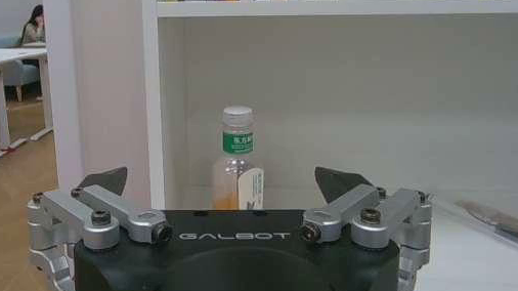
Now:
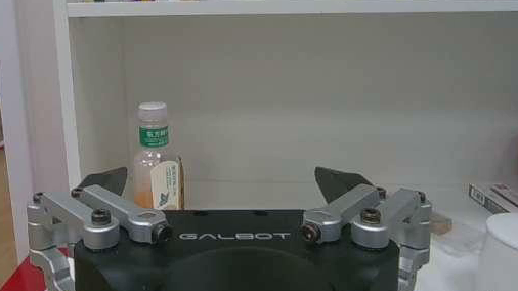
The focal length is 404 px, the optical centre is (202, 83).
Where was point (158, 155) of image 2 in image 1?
[241, 162]
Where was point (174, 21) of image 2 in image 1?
[238, 21]
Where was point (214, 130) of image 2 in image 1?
[277, 135]
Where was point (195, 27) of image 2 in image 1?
[260, 28]
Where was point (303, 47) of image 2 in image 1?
[373, 49]
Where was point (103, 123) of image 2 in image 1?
[175, 128]
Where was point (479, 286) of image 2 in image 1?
out of view
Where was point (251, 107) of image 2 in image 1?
[316, 110]
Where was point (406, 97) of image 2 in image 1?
[479, 101]
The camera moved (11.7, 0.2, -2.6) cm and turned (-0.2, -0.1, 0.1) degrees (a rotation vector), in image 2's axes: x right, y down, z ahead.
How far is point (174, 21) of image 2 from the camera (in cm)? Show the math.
Same point in image 1: (238, 21)
Lens distortion: small
Without the rotation = (238, 21) rotated by (0.2, 0.1, -0.1) degrees = (239, 19)
Disparity in x = 239 − 174 = 65 px
Pixels from centre = 239 − 202 = 37 px
Depth = (focal length × move right − pixels from centre × move ahead) / disparity = (404 × 11.7 − 37 × (-2.6)) / 65 = (4726.8 − (-96.2)) / 65 = 4823 / 65 = 74.2 cm
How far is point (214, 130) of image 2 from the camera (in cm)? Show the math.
Same point in image 1: (277, 135)
Lens distortion: small
Without the rotation = (277, 135) rotated by (0.2, 0.1, -0.1) degrees = (278, 133)
Disparity in x = 278 − 214 = 64 px
Pixels from centre = 278 − 202 = 76 px
Depth = (focal length × move right − pixels from centre × move ahead) / disparity = (404 × 11.7 − 76 × (-2.6)) / 64 = (4726.8 − (-197.6)) / 64 = 4924.4 / 64 = 76.9 cm
